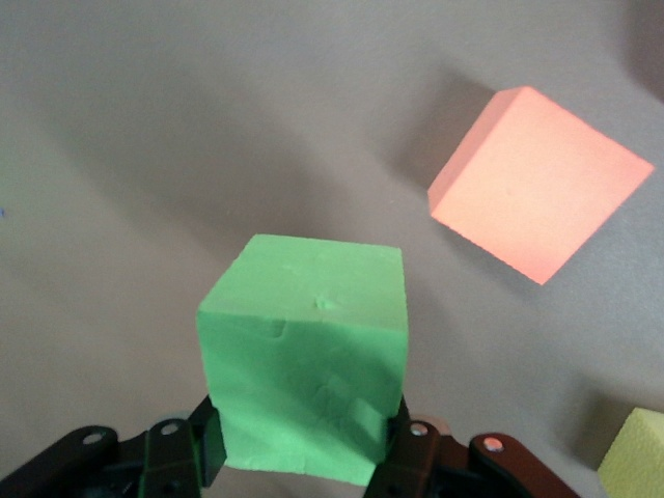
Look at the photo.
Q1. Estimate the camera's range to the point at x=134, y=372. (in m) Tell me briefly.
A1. About 0.310 m.

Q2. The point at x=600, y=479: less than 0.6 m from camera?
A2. yes

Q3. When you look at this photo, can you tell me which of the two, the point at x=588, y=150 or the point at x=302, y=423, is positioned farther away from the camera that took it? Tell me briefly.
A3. My answer is the point at x=588, y=150.

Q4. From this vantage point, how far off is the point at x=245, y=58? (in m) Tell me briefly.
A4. It's 0.221 m away.

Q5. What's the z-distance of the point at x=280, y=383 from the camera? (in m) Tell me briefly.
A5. That's 0.121 m.

